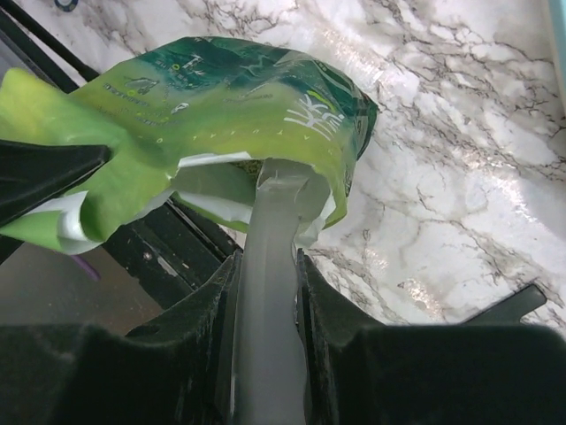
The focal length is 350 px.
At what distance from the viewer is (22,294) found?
586 mm

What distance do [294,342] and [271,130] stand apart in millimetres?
107

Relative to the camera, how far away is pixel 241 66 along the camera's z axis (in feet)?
0.838

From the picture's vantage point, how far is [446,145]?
0.345 meters

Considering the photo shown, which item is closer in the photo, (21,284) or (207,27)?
(207,27)

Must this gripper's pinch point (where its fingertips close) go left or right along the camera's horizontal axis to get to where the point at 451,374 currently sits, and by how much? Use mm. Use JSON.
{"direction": "right", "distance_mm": 21}

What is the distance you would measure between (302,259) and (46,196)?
12.0 cm

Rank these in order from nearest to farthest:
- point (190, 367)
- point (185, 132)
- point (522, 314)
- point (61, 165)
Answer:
point (190, 367), point (61, 165), point (185, 132), point (522, 314)

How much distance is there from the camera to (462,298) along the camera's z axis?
1.213 feet

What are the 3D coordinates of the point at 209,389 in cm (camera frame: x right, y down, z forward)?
(-1.7, 3.8, 7.6)

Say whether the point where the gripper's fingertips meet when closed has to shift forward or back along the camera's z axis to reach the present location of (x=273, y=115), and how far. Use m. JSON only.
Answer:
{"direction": "forward", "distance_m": 0.036}

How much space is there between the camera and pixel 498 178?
1.104 feet

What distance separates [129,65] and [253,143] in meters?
0.134

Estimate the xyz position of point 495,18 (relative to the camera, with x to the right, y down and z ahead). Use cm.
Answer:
(19.1, -17.8, 31.1)

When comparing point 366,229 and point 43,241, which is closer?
point 43,241

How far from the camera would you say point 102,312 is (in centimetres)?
53.7

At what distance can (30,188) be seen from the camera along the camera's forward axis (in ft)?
0.500

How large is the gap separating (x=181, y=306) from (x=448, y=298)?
0.356 m

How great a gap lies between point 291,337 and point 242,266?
35 millimetres

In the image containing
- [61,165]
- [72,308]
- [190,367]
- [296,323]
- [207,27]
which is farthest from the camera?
[72,308]

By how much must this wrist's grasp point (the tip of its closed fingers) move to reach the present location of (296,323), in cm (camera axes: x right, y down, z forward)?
(1.0, 1.6, -3.6)

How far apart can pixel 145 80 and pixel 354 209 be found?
9.64 inches

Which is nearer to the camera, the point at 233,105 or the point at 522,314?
the point at 233,105

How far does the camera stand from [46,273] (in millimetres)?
558

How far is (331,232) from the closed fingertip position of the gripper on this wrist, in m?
0.257

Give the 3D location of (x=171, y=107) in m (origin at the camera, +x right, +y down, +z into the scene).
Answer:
(-0.070, -0.066, 0.213)

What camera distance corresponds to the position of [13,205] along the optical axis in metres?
0.148
